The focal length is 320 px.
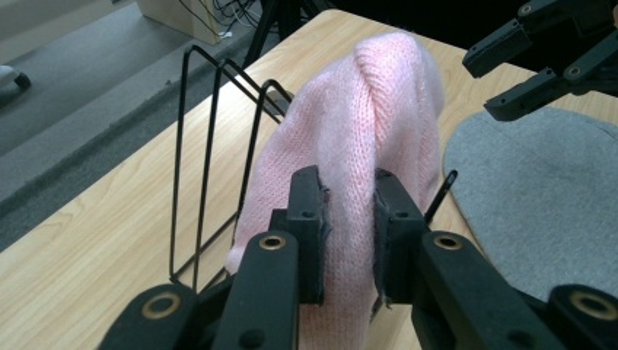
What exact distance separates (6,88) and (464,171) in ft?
6.050

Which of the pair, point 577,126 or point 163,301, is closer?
point 163,301

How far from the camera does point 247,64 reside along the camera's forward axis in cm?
134.0

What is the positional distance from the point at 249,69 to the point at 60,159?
3.477 feet

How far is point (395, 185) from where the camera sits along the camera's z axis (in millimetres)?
93

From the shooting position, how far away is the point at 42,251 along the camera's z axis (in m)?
0.296

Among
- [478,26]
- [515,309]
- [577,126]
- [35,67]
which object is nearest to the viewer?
[515,309]

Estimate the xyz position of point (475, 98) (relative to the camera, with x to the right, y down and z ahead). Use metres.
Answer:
(0.215, -0.099, 0.407)

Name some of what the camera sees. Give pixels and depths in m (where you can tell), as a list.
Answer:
- wire rack (212,146)
- pink hat (365,139): 0.094 m

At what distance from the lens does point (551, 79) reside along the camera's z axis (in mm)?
195

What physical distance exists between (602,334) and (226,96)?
42.2cm

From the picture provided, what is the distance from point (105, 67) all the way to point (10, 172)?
0.605m

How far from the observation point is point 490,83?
0.423m

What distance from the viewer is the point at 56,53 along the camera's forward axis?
152.0 cm

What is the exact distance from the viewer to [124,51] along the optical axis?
4.980ft

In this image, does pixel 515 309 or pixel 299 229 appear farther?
pixel 299 229

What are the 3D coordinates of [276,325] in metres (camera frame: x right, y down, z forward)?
(-0.005, 0.024, 0.049)

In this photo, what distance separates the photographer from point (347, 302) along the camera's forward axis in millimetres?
89
